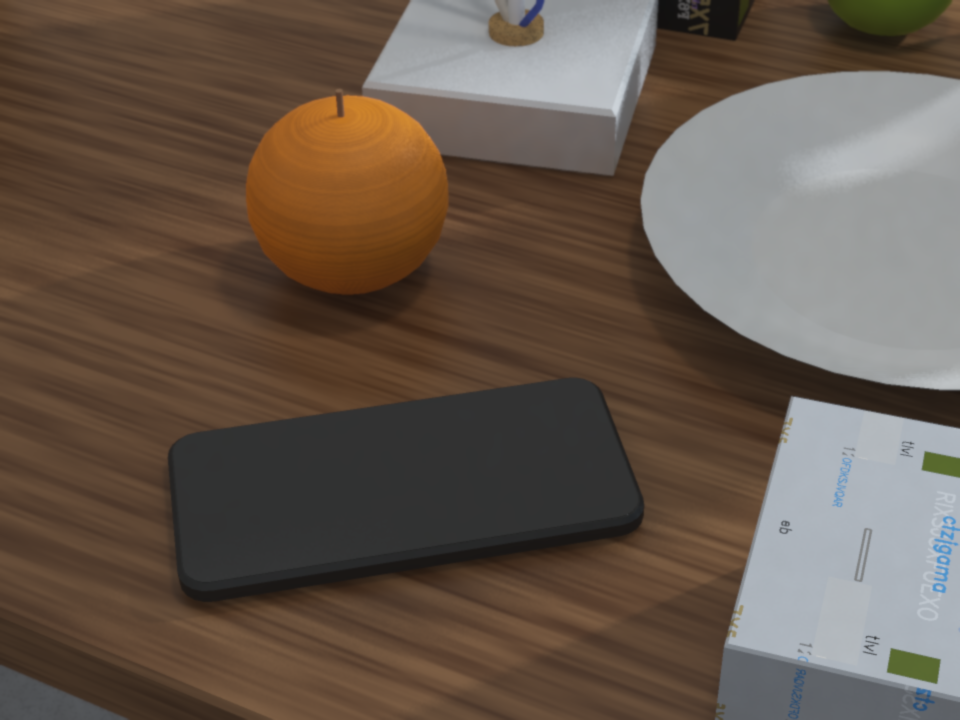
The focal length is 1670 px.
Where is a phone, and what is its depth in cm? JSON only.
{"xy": [398, 488], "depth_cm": 52.6}
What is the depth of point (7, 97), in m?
0.72
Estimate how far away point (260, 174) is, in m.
0.58
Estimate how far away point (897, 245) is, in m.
0.62
